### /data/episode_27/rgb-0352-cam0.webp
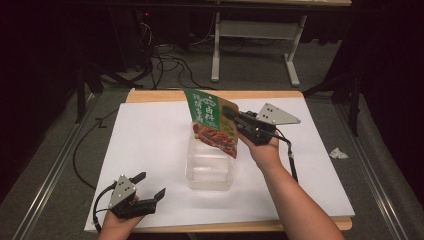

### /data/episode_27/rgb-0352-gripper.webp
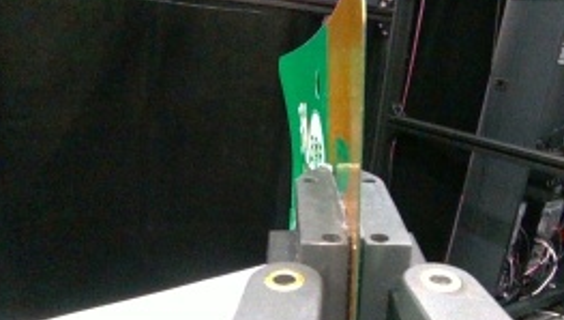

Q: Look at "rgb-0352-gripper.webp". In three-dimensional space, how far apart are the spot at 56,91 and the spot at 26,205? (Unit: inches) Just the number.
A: 11.1
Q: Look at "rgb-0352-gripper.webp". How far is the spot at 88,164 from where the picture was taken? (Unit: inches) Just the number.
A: 46.5
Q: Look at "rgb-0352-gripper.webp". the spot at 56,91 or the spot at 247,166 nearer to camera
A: spot at 56,91
